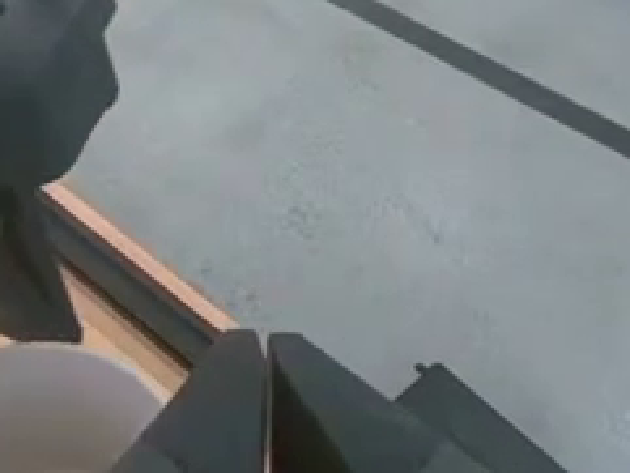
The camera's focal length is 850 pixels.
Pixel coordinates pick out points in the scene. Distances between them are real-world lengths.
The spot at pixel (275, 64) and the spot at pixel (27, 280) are 5.4 feet apart.
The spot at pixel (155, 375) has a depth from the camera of 1.3 feet.
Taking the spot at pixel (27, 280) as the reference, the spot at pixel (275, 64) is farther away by 5.2 feet.
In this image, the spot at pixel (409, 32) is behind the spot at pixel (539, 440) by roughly 1.9 feet.
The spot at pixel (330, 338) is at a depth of 4.7 feet.
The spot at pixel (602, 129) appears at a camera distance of 6.0 feet.
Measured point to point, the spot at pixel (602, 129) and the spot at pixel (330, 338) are 2.6 feet apart.
